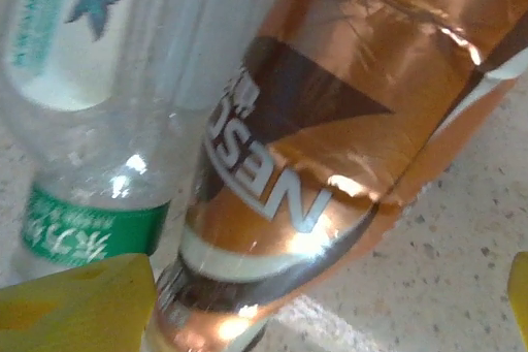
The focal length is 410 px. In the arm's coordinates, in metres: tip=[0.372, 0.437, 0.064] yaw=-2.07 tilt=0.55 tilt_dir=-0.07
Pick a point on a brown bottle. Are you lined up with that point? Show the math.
Brown bottle: pixel (333, 109)
Going straight down, the gripper lands at: (330, 273)
Offset right in the image ≈ 0.005 m
Offset up in the image ≈ 0.036 m
Image right, in the arm's axes = (cos(yaw), sin(yaw)) = (cos(-2.07), sin(-2.07)) = (-0.479, -0.878)
Image up, in the arm's axes = (-sin(yaw), cos(yaw)) = (0.878, -0.479)
Move = offset right × image right + offset up × image up = 0.005 × (-0.479, -0.878) + 0.036 × (0.878, -0.479) = (0.029, -0.022) m
New position = tip + move = (0.372, 0.437) + (0.029, -0.022) = (0.401, 0.415) m
Distance to move = √(0.029² + (-0.022)²) = 0.036 m
Lined up (within 0.02 m)? 0.036 ≥ 0.02, so no
